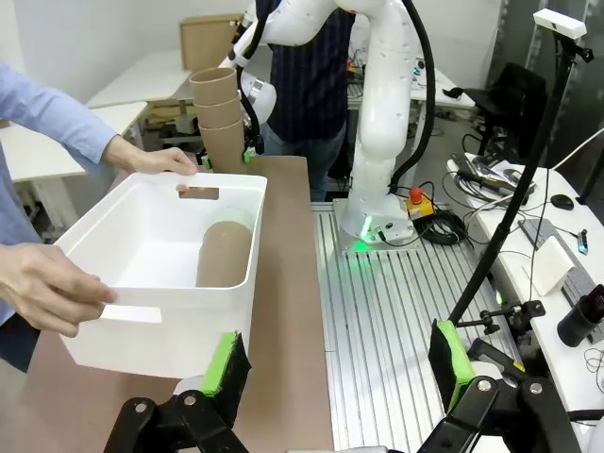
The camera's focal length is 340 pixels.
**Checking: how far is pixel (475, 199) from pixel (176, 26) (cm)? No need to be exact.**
308 centimetres.

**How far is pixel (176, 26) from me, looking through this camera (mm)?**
2711 millimetres.

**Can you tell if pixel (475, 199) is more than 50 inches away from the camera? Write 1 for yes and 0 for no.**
0

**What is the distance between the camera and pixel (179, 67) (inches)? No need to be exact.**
84 inches.

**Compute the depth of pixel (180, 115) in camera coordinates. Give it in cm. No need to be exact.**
201 centimetres.

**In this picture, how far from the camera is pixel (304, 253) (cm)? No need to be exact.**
76 centimetres.

